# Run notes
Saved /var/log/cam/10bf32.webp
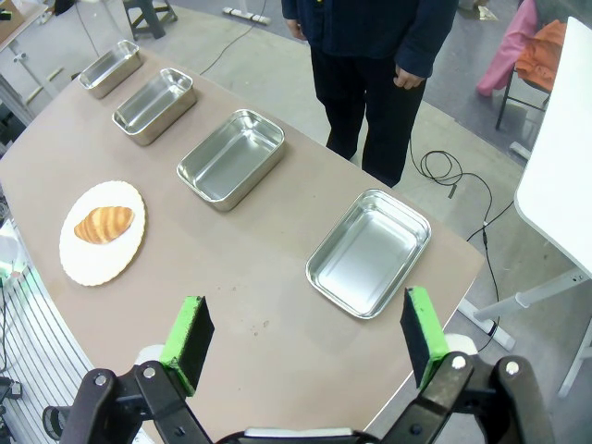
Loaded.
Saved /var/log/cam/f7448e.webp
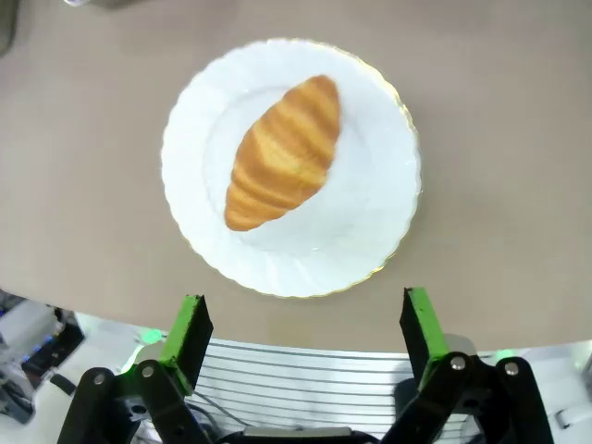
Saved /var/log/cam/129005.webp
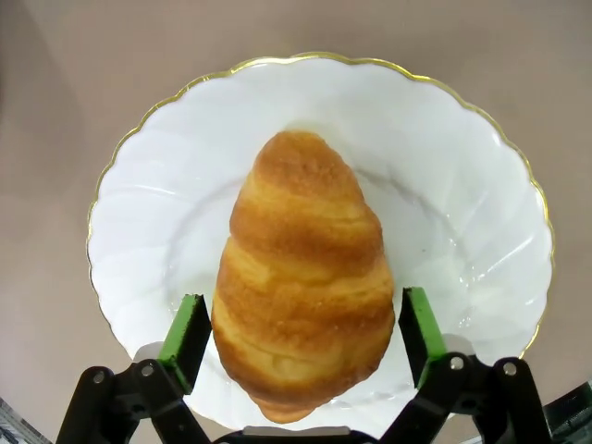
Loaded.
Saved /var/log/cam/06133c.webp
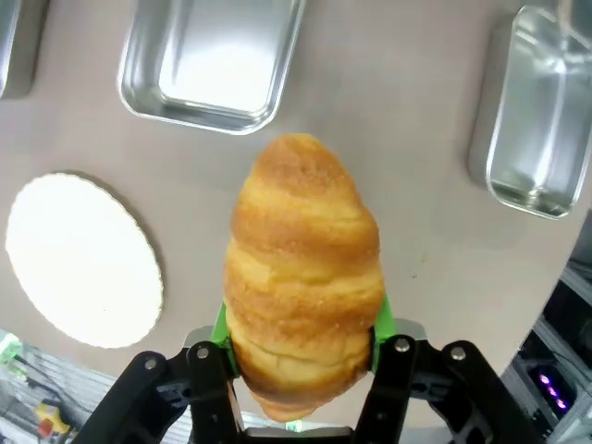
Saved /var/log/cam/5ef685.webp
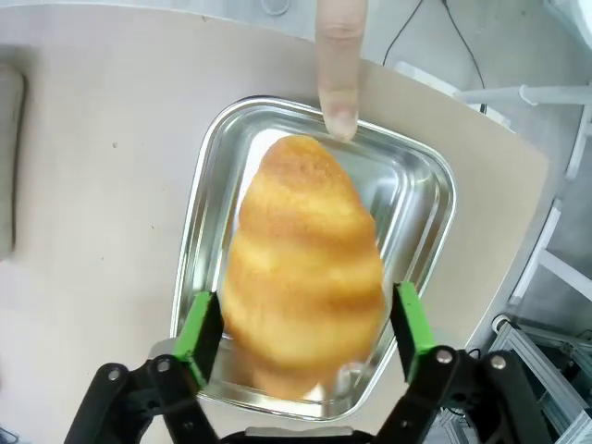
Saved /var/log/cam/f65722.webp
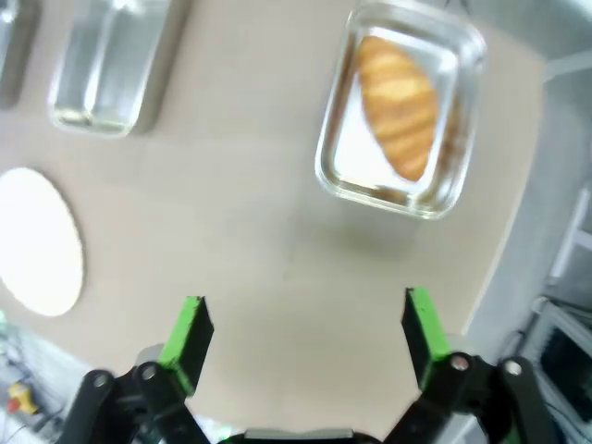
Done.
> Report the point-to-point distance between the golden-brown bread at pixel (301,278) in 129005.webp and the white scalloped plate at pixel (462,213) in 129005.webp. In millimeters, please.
64 mm
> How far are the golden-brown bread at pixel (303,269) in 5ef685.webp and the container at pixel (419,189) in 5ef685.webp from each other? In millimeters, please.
113 mm
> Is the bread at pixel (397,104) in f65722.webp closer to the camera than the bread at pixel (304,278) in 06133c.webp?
no
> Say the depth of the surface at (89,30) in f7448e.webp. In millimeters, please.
264 mm
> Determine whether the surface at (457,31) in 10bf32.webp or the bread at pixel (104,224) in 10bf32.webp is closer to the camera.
the bread at pixel (104,224) in 10bf32.webp
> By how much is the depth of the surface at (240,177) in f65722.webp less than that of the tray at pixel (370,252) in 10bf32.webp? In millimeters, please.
194 mm
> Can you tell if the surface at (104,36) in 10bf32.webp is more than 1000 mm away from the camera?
yes
